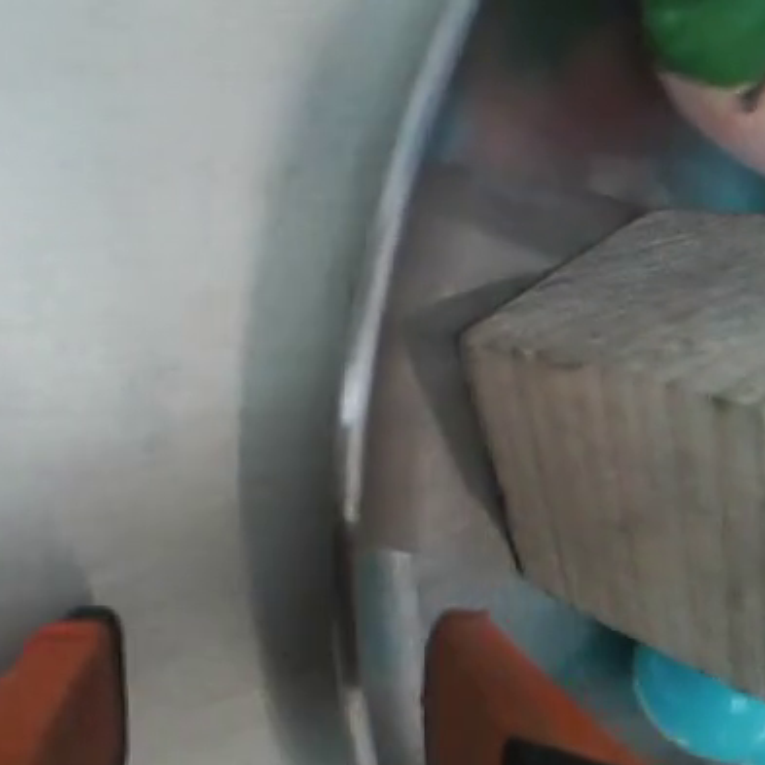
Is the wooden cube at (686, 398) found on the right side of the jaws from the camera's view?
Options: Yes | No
Yes
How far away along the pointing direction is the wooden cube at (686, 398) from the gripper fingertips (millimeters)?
7 millimeters
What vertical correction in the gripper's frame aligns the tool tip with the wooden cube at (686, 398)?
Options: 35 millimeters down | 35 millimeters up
35 millimeters up
